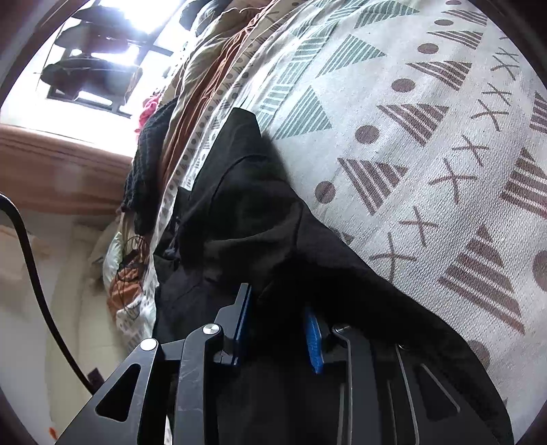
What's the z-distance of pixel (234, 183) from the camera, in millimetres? Roughly 128 millimetres.
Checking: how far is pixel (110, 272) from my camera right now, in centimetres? The camera is 79.7 centimetres from pixel (110, 272).
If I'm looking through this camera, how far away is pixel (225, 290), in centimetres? It's 13.3 centimetres away.
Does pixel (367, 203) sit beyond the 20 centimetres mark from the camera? no
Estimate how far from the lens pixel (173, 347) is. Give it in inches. 2.7 inches.
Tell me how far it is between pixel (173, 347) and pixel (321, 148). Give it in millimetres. That's roughly 142 millimetres.
